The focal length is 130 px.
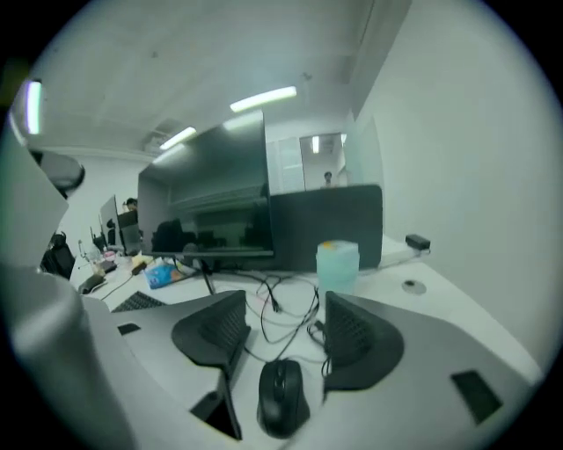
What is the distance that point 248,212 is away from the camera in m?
0.346

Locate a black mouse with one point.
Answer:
(281, 398)

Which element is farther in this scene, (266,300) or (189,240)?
(189,240)

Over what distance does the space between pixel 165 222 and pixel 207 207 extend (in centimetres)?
23.5

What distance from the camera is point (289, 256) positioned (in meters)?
0.439

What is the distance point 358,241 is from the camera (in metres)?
0.382

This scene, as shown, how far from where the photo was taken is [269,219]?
33.8 cm

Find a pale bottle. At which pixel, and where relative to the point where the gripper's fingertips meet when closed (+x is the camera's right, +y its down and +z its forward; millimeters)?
[338,264], offset (109, 19, 132)

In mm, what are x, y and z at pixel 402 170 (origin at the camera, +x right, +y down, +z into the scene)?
(1521, -730, 1316)

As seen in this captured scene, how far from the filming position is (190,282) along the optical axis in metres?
0.441

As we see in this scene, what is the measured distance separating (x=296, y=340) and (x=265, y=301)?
14.3 cm

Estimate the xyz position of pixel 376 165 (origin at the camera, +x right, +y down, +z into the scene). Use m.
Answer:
(1.566, -1.042, 1.911)

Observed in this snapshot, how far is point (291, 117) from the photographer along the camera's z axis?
9.201ft

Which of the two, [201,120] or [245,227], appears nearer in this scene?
[245,227]

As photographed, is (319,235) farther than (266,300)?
Yes

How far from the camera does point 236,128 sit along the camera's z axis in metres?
0.319

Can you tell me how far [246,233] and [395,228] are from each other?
215.7cm

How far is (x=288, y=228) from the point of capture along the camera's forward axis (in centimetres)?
41.7

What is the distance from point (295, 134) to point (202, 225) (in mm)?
3385
